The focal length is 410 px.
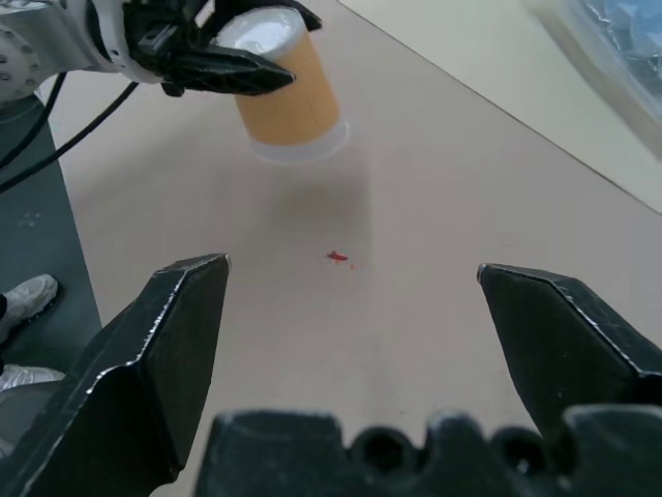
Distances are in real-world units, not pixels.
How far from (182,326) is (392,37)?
517 millimetres

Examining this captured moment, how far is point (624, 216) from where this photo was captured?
308 millimetres

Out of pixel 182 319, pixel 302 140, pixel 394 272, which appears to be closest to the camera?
pixel 182 319

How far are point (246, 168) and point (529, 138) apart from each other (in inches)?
10.14

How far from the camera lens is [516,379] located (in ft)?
0.290

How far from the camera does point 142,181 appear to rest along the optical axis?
37.7 cm

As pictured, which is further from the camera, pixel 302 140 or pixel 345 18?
pixel 345 18

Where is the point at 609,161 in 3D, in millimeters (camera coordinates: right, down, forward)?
(236, -72, 345)

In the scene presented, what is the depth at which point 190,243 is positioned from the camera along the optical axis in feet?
1.079

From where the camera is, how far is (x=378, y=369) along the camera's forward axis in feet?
0.841

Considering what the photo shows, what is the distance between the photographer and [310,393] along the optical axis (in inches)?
9.91

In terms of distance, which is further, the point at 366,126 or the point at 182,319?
the point at 366,126

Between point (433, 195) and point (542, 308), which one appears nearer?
point (542, 308)

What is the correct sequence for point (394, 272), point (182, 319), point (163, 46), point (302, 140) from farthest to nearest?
point (302, 140) > point (394, 272) > point (163, 46) > point (182, 319)

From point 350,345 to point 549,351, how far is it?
0.200 metres

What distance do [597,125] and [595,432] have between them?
40.8 centimetres

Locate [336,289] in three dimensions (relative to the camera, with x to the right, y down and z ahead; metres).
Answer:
(0.006, 0.030, 0.292)

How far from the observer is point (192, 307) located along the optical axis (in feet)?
0.244

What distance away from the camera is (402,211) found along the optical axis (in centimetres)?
33.1

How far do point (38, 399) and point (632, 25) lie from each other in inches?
25.53

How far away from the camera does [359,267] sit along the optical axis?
30.1 centimetres

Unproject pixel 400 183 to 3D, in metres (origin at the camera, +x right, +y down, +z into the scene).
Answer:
(0.061, -0.053, 0.350)

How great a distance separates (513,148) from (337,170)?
0.514ft
